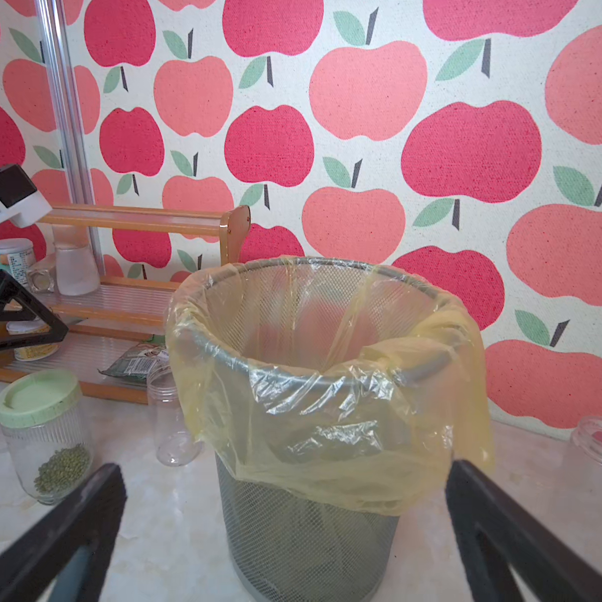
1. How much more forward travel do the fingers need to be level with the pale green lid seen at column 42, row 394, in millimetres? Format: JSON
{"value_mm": 229}
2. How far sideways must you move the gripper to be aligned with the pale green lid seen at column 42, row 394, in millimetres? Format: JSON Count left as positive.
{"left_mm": 275}
